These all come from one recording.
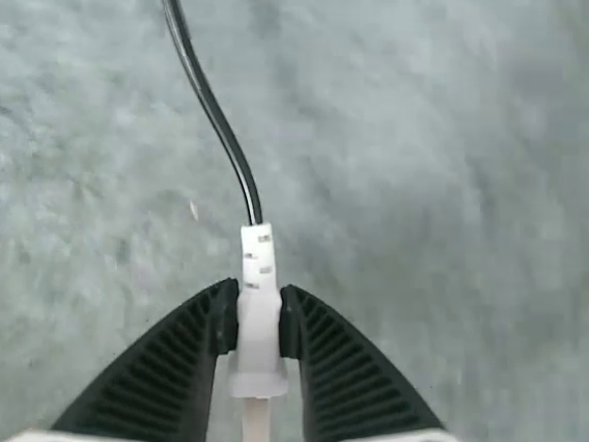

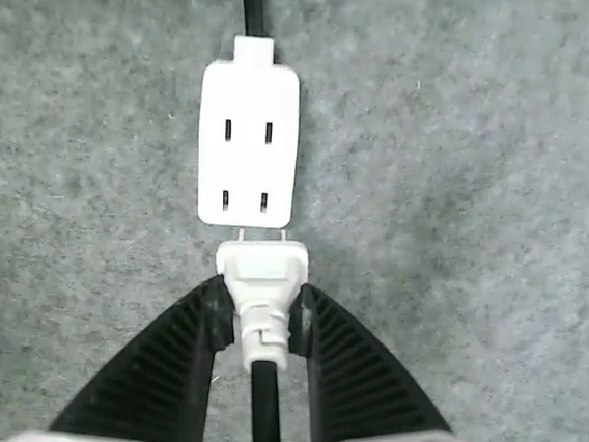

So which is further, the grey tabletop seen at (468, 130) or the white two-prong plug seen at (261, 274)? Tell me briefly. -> The grey tabletop, I'd say.
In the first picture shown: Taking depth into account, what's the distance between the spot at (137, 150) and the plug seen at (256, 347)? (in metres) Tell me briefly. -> Close to 0.066 m.
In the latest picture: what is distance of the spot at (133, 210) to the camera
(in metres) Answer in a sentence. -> That's 0.168 m.
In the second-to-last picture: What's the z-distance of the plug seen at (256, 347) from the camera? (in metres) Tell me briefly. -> About 0.116 m from the camera.
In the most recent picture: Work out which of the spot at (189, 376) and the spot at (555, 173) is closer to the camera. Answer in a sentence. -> The nearer one is the spot at (189, 376).
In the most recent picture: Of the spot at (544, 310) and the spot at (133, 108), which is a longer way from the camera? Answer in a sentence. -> The spot at (544, 310) is more distant.
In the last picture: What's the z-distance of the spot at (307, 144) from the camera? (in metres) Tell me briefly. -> Around 0.161 m.
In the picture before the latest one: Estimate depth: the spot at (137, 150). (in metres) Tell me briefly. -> Roughly 0.135 m.
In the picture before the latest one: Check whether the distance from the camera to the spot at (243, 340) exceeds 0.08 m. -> Yes
